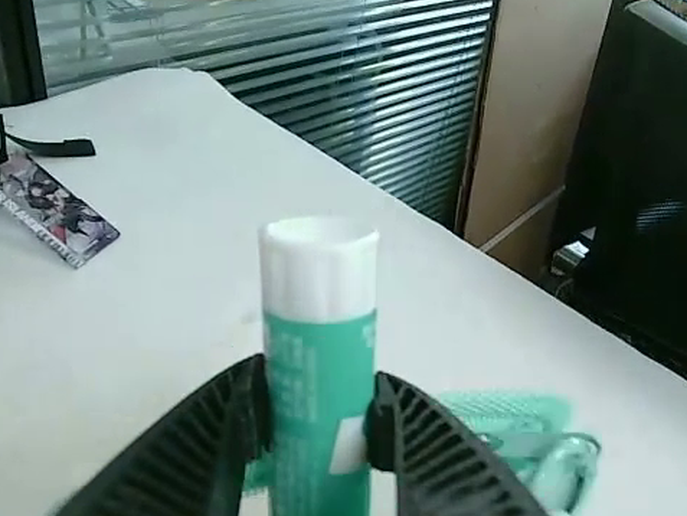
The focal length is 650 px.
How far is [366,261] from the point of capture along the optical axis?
0.12 m

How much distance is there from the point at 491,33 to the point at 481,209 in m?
0.30

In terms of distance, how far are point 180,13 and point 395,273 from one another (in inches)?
17.05

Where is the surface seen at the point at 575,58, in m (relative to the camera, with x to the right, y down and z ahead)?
(0.412, -0.354, 1.173)

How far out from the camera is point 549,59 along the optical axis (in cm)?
110.3

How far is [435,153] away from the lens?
1192mm

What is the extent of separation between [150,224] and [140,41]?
1.008 feet

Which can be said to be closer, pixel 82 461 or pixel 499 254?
pixel 82 461

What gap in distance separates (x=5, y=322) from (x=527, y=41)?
88.3 cm

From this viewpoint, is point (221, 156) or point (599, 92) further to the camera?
point (599, 92)

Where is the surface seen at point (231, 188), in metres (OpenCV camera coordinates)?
(-0.097, -0.060, 0.563)

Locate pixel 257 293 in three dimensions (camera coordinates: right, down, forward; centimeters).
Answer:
(-6.2, 2.5, 46.5)

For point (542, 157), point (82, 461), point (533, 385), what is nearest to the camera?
point (82, 461)

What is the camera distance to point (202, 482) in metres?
0.10

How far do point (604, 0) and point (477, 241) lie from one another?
47.1cm

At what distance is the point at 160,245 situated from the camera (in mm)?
492

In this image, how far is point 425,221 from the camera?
21.90 inches

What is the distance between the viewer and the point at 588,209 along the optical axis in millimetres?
1436

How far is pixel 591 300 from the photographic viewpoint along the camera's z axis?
69.7 cm

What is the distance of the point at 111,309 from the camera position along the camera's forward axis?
17.11 inches

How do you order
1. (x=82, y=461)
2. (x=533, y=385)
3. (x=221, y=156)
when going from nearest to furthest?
(x=82, y=461)
(x=533, y=385)
(x=221, y=156)

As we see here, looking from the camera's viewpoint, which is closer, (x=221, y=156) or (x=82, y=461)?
(x=82, y=461)

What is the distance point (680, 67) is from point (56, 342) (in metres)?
0.45
